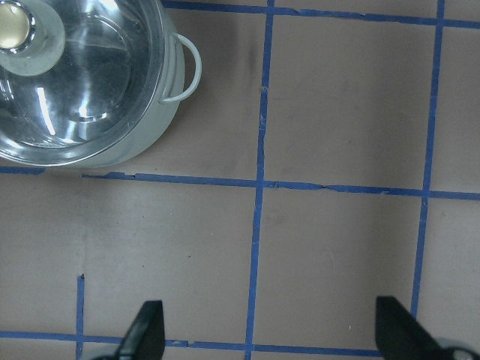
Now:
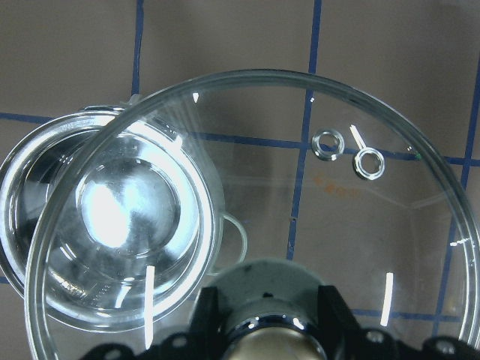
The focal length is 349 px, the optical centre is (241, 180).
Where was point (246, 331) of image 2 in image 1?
moved
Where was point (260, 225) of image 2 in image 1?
[229, 97]
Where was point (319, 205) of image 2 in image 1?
[291, 72]
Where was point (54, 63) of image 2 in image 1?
out of view
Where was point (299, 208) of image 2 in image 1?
[269, 76]
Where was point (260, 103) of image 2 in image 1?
out of view
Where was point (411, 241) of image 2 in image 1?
[389, 108]
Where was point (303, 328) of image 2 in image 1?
moved
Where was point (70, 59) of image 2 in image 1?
out of view
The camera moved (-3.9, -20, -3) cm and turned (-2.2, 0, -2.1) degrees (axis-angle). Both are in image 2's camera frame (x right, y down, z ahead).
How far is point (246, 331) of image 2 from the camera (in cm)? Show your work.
In image 1: it moved, so can't triangulate
Depth: about 12.7 cm
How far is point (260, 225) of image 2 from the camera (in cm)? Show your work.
In image 1: (229, 97)
Lens distortion: small
Without the rotation = (229, 97) rotated by (2.2, 0, 2.1) degrees = (232, 82)
Parallax in y = 82 - 225 = -143 px
Pixels from centre = 82 - 180 = -98 px
Depth = (focal length * move down - pixels from centre * move ahead) / parallax = (349 * (-20) - (-98) * (-3)) / (-143) = (-6980 - 294) / (-143) = -7274 / (-143) = 50.9 cm
